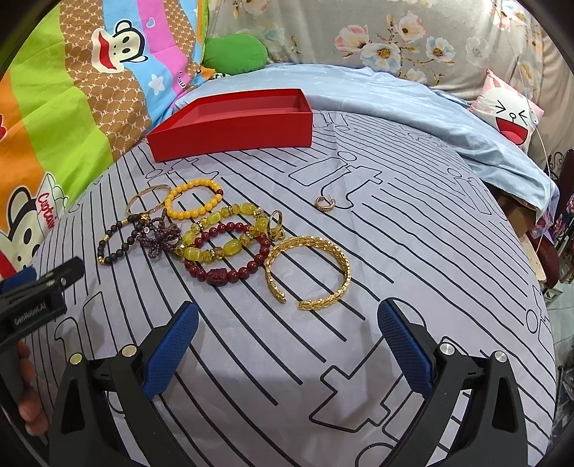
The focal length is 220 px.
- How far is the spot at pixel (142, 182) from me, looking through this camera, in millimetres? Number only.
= 248
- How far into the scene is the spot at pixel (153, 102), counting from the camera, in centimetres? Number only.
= 39.4
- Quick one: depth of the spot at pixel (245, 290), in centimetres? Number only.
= 14.6
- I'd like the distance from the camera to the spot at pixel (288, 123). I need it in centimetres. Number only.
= 25.6
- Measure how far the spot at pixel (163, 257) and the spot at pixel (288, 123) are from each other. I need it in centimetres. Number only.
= 21.6
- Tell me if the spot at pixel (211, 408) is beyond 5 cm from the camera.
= yes
